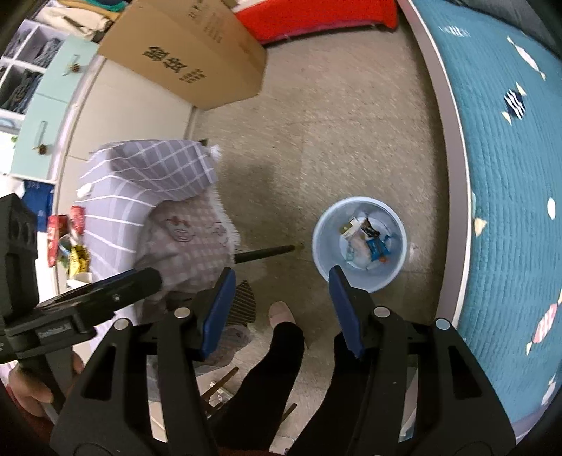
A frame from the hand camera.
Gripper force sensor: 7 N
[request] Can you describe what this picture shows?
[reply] A wide-angle view looks down past a black gripper at a floor with a round white container holding a few small items, with a cardboard box, a cloth-covered surface and a blue patterned fabric around it.
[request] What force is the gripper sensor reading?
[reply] The gripper force sensor reads 7 N.
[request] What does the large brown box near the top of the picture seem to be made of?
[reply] It seems to be made of cardboard.
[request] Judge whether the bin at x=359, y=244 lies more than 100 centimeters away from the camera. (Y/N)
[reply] N
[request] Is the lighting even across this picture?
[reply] No, the floor is fairly dim and shadowy, while some areas near the left edge are brighter.
